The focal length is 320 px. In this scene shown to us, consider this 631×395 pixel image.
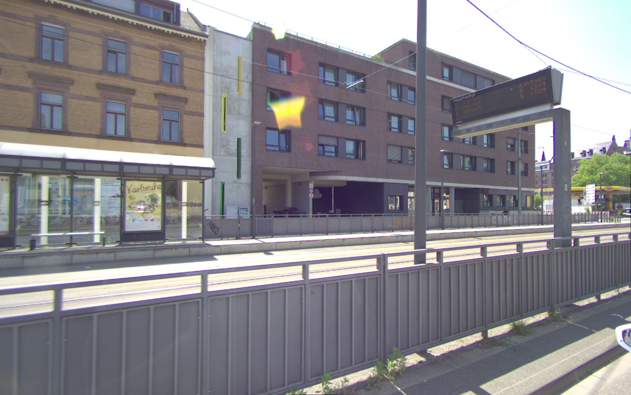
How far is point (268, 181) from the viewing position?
3647 cm

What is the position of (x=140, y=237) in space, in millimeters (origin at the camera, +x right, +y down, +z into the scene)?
(-6339, 1284, 11584)

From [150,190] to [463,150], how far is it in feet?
111

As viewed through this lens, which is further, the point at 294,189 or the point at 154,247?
the point at 294,189

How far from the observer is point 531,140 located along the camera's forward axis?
44.2 meters

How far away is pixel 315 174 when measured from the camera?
28034 millimetres

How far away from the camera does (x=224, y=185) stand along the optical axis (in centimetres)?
2303

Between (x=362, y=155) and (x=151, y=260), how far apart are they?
22.4 metres

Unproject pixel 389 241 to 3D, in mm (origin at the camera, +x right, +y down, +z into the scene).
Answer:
(3249, 1800, 14576)

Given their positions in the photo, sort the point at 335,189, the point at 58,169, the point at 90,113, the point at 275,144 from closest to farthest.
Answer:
the point at 58,169 < the point at 90,113 < the point at 275,144 < the point at 335,189

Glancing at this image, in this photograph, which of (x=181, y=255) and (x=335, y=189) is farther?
(x=335, y=189)

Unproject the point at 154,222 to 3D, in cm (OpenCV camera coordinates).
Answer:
(-596, 77, 1178)

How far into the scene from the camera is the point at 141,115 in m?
20.3

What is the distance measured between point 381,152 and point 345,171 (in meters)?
4.51

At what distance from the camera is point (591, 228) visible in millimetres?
23767

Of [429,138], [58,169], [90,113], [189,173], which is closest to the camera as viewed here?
[58,169]

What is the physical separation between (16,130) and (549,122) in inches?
912

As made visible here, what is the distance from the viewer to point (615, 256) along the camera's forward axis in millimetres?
5366

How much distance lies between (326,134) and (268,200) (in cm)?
1274

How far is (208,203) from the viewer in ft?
73.1

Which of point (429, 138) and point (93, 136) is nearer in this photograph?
point (93, 136)

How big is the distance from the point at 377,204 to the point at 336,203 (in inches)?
276

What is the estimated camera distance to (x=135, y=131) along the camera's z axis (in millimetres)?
20063
